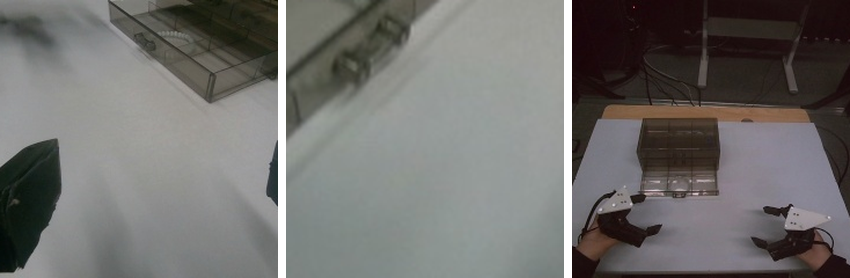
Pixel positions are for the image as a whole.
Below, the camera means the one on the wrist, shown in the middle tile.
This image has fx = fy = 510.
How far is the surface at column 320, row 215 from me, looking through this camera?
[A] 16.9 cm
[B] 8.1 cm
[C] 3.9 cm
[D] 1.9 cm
[A]
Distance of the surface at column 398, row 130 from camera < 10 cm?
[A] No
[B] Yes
[A]
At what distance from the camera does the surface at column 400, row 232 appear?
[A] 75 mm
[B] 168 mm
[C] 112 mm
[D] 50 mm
[B]
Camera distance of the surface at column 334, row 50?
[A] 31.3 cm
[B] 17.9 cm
[B]
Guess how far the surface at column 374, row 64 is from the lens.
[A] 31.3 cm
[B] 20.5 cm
[B]
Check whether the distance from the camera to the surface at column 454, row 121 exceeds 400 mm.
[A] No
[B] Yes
[A]
